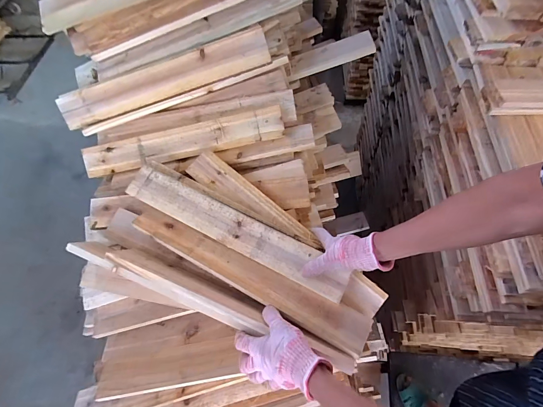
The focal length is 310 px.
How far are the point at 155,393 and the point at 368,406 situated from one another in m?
0.41

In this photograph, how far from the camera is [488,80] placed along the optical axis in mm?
625

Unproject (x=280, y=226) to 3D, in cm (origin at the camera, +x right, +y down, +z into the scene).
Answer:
(1.9, 4.6, 62.3)

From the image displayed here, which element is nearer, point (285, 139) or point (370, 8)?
point (285, 139)

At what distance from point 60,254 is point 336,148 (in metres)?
2.14

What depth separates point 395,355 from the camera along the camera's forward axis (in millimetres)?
1110

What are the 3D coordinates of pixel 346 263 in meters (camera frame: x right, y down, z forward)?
(0.128, 0.103, 0.517)

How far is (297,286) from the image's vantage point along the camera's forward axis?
1.844ft

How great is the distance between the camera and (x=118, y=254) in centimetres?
60.2

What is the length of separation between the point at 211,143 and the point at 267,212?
22.6 centimetres

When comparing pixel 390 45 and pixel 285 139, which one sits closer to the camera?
pixel 285 139

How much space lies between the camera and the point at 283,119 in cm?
71.4

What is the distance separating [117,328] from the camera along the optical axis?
0.65m

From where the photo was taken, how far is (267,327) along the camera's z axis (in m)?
0.51

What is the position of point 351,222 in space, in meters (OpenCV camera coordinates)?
(0.287, 0.070, 1.084)

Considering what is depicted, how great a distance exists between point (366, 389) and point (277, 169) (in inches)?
40.80

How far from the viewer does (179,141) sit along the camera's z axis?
738 mm

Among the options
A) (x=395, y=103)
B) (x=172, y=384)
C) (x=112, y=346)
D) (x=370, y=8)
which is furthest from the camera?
(x=370, y=8)

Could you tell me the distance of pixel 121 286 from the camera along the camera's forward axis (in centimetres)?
65.8

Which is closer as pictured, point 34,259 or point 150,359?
point 150,359

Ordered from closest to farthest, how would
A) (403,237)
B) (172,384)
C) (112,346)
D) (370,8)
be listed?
(403,237) → (172,384) → (112,346) → (370,8)

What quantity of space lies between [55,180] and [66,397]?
1455mm

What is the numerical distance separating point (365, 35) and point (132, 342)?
87.5 centimetres
